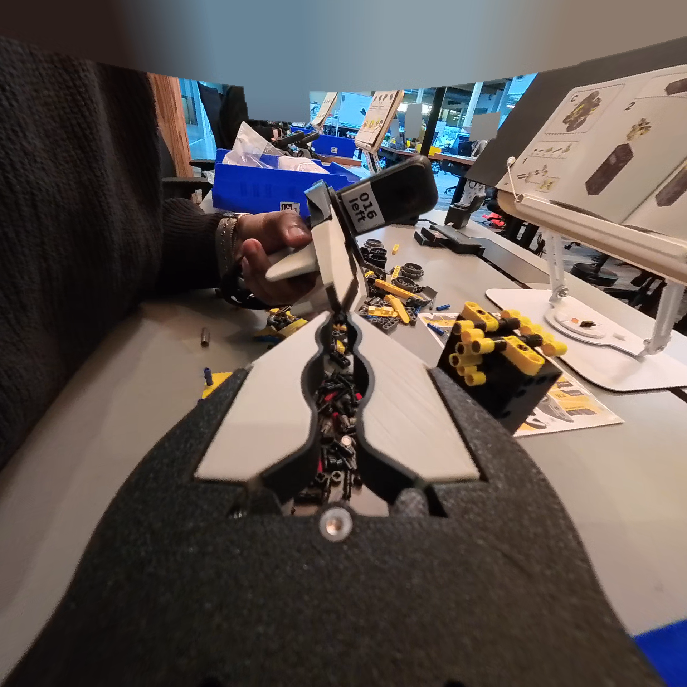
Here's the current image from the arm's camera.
1. What distance separates point (130, 262) from the camera? In cm, please.
The depth is 25.2 centimeters.
2. From the viewpoint of this shot, is point (109, 340) under 70 centimeters away? (Y/N)
Y
3. Find the real distance, not the image one, between point (109, 340) and point (621, 133). In cm, please.
Just about 53.3 centimeters.
4. Can you see whether point (621, 133) or point (86, 372) is farther from the camera?
Point (621, 133) is more distant.
5. How much distance lies between point (86, 372) and point (130, 262), point to point? In cm, please.
It's about 9.9 centimeters.
6. Along the viewing direction, how far away is point (306, 212)? In cm, please.
60.9 centimeters.
7. What's the range from the camera to point (388, 486)? In cm, please.
About 7.2 centimeters from the camera.
8. What's the camera's distance to point (206, 340)? In cm, please.
Depth: 27.6 centimeters.
